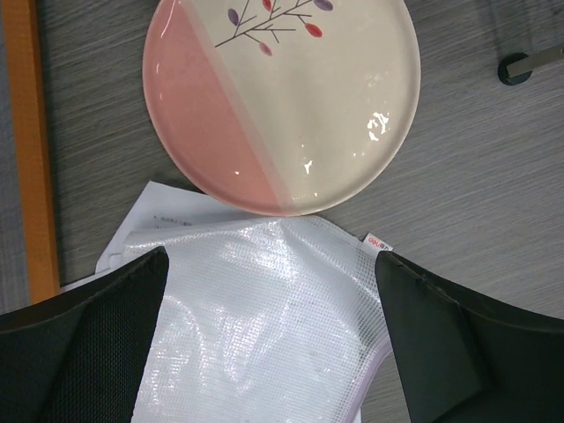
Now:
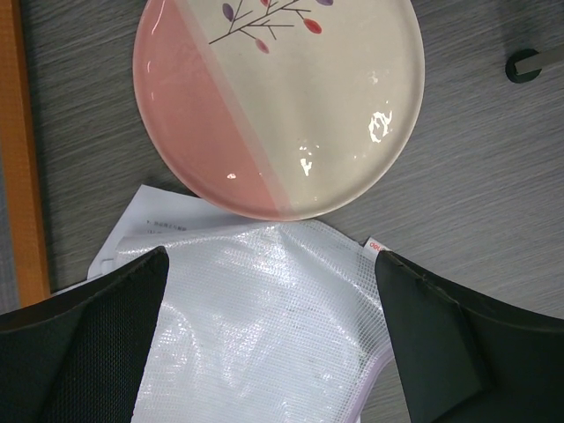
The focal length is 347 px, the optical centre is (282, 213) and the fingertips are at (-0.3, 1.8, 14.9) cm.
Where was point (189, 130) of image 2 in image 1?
[196, 129]
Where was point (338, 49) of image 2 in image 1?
[338, 52]
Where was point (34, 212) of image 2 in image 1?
[46, 208]
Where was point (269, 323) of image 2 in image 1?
[271, 317]
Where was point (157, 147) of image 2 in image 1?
[164, 145]
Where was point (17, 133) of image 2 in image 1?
[31, 131]
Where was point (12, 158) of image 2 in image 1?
[27, 155]
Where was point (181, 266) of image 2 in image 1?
[186, 260]
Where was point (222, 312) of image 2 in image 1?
[225, 306]
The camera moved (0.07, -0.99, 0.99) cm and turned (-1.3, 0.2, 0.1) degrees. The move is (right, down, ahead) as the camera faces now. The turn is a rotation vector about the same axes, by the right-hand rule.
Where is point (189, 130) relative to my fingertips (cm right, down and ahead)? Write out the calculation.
In image 1: (196, 129)
Lens distortion: small
With the camera's turn undone = (196, 129) rotated by (1.3, -0.2, -0.1) degrees = (194, 121)
Parallax in y = 121 - 130 = -9 px, too small to triangulate
Estimated depth: about 26.5 cm
Right of the camera = (x - centre x) * depth / focal length = (189 - 282) * 26.5 / 347 = -7.1 cm
Down from the camera = (y - centre y) * depth / focal length = (130 - 213) * 26.5 / 347 = -6.3 cm
Offset = (right, down, depth) - fingertips = (-7.1, -6.3, 26.5) - (-0.3, 1.8, 14.9) = (-6.8, -8.1, 11.6) cm
If I closed now, would that point be between the fingertips? no
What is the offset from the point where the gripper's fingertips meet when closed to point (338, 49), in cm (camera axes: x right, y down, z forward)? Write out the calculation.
In image 1: (338, 52)
Lens distortion: small
With the camera's turn undone = (338, 52) rotated by (1.3, -0.2, -0.1) degrees = (337, 42)
Parallax in y = 42 - 49 = -7 px, too small to triangulate
Estimated depth: about 25.1 cm
Right of the camera = (x - centre x) * depth / focal length = (338 - 282) * 25.1 / 347 = 4.1 cm
Down from the camera = (y - centre y) * depth / focal length = (49 - 213) * 25.1 / 347 = -11.9 cm
Offset = (right, down, depth) - fingertips = (4.1, -11.9, 25.1) - (-0.3, 1.8, 14.9) = (4.4, -13.7, 10.2) cm
If I closed now, would that point be between the fingertips? no
